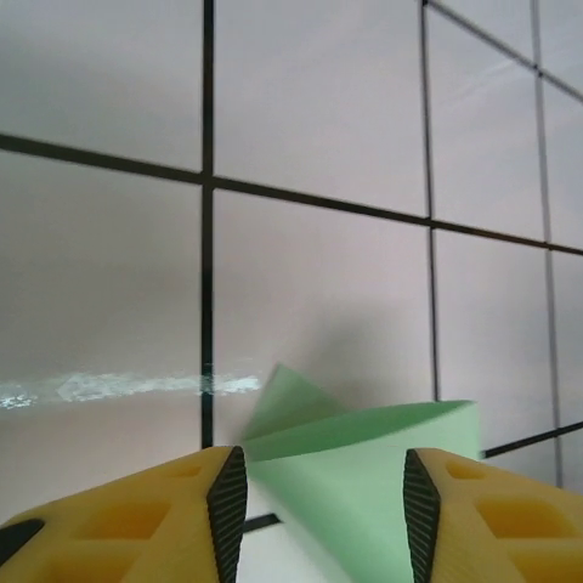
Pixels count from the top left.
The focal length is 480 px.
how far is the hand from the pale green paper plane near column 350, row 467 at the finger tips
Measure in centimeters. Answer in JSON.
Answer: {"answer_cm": 5.9}
